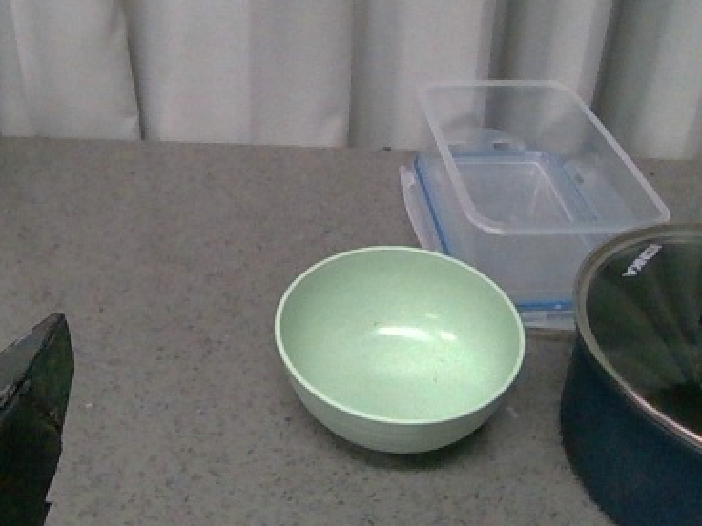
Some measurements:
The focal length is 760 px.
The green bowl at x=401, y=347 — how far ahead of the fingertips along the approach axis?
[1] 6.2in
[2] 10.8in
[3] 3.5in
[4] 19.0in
[2] 10.8in
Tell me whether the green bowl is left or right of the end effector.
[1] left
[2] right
[2] right
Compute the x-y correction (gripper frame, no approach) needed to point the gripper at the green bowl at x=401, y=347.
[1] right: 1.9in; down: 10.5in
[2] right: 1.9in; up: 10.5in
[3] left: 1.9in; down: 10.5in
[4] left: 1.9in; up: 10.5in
[1] right: 1.9in; down: 10.5in
